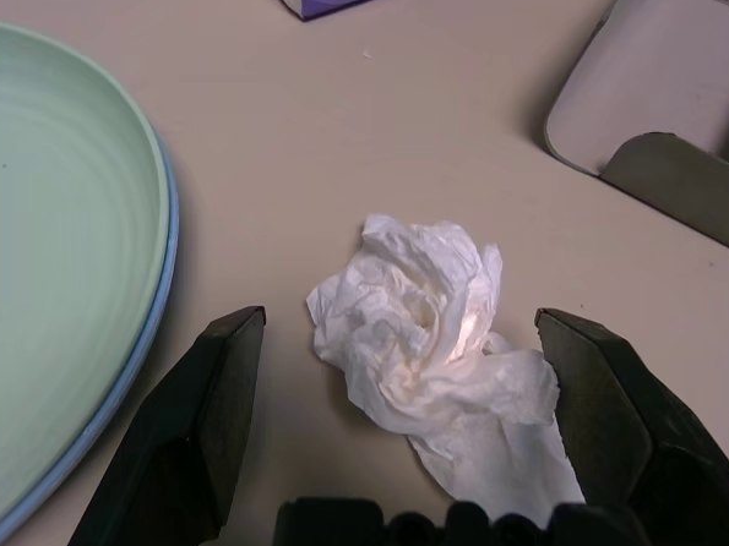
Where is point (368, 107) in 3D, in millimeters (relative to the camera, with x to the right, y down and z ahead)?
(1, -69, 201)

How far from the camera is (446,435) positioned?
0.420 ft

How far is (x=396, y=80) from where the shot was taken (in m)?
0.21

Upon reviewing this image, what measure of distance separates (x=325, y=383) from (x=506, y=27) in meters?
0.19

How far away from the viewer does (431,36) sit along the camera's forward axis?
22.6 cm

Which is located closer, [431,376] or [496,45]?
[431,376]

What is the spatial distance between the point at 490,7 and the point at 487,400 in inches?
8.08

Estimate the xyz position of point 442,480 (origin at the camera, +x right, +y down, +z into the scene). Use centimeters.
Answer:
(2.1, 5.5, 12.8)

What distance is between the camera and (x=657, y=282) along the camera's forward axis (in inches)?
6.45

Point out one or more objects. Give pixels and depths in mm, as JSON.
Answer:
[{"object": "tissue", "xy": [435, 343], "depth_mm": 122}]

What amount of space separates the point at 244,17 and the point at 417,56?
0.09 metres

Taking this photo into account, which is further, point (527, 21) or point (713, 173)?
point (527, 21)

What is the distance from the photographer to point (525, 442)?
12.7cm

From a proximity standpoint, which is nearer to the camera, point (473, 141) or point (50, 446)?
point (50, 446)

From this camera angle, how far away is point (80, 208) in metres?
0.15

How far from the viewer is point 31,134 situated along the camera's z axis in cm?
16.5

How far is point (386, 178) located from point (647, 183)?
94 mm

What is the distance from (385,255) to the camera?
131 millimetres
